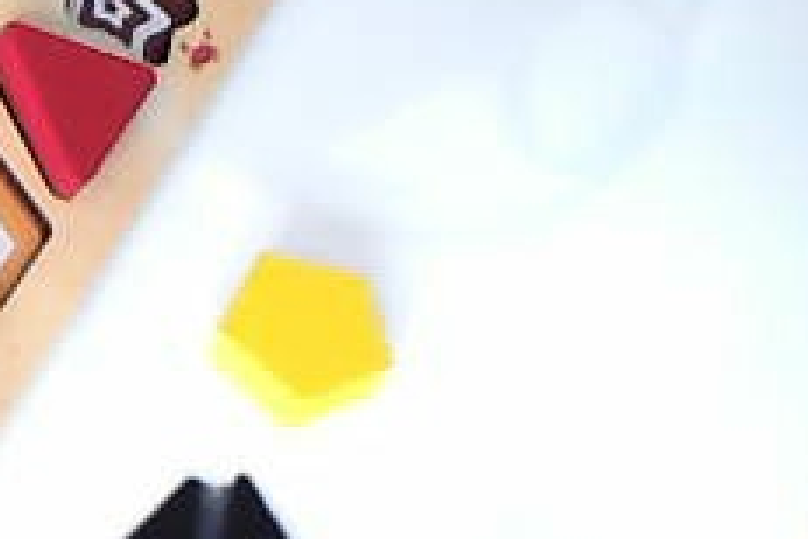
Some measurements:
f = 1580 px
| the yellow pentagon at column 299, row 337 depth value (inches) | 12.7 |
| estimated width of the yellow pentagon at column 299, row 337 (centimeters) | 3.3 |
